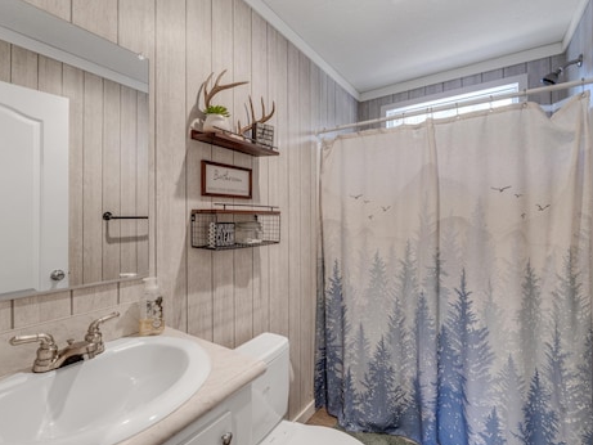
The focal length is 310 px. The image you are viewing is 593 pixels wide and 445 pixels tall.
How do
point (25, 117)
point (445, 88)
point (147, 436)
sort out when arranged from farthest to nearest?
point (445, 88)
point (25, 117)
point (147, 436)

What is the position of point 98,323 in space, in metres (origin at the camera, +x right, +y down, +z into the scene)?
(-0.59, 0.30, 0.88)

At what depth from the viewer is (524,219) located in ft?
5.05

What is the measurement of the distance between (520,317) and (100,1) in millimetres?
2127

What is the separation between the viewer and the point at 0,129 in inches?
31.2

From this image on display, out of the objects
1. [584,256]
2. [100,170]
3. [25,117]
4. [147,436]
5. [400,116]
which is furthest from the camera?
[400,116]

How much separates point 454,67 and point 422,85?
0.77ft

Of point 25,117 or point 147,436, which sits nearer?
point 147,436

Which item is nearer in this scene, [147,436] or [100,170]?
[147,436]

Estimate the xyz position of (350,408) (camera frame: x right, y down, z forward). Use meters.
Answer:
(0.33, 1.17, 1.93)

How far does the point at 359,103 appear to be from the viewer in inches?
110

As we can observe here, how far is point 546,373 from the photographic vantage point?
1474 mm

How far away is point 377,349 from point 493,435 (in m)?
0.66

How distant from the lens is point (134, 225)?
3.49 ft

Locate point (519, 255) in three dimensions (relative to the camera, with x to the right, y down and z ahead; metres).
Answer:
(1.06, 0.16, 1.54)

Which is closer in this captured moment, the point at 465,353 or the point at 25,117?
the point at 25,117

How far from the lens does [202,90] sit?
1330mm

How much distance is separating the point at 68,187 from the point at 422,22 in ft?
6.43

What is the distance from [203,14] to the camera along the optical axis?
1.36 m

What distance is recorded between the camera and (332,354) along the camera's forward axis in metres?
2.05

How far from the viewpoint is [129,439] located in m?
0.54

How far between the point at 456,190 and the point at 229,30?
4.56ft

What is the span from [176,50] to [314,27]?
0.96 m
